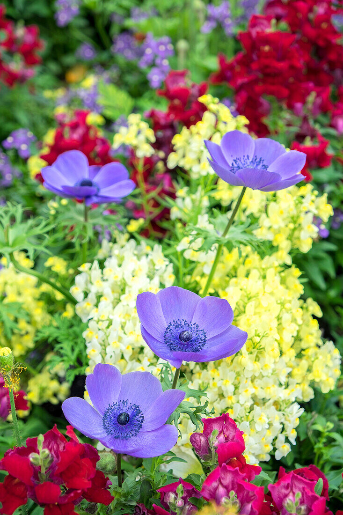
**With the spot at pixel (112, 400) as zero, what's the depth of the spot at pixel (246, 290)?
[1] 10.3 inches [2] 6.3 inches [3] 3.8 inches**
3

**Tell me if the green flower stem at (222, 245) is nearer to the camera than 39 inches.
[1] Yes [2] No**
1

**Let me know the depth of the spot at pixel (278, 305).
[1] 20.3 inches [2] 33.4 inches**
1

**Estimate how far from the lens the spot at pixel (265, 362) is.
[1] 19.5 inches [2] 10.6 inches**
1

